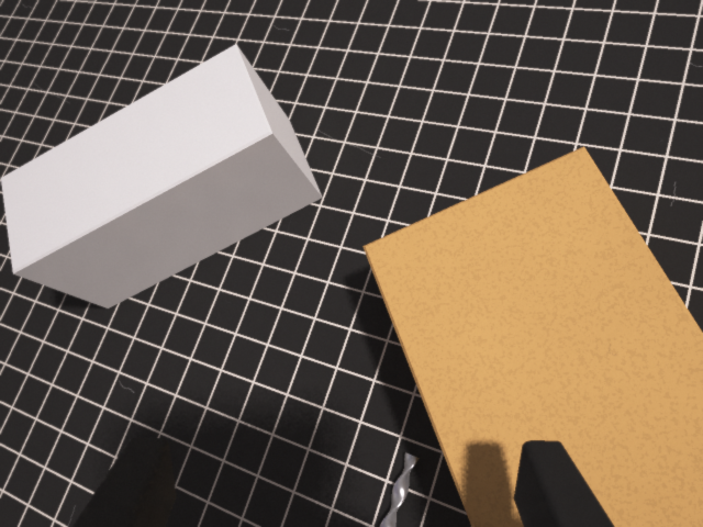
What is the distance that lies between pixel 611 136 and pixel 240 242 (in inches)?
5.74

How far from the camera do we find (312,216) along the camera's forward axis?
0.727ft

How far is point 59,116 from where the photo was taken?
28.4cm

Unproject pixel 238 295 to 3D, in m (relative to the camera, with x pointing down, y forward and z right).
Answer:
(0.013, 0.220, -0.045)

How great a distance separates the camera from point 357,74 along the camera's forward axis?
0.238 m

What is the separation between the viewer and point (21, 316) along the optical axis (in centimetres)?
24.9

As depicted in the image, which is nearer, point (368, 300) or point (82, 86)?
point (368, 300)

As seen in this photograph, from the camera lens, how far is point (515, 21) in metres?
0.224

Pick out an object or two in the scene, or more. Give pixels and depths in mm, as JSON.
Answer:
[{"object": "box", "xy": [550, 345], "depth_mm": 146}, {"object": "block", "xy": [157, 186], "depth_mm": 185}]

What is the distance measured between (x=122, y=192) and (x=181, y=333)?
0.062 meters

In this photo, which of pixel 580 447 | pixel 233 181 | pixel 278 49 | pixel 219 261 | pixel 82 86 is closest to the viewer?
pixel 580 447

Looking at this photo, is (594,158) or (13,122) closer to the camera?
(594,158)

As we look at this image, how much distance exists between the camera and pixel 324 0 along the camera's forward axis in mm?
258

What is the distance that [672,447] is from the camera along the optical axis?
13.1cm

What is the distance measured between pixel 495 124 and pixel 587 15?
56 mm

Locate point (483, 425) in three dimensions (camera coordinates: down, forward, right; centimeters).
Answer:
(4.2, 14.5, 3.4)

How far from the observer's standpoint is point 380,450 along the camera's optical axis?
0.185 meters

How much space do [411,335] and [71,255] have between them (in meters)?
0.123
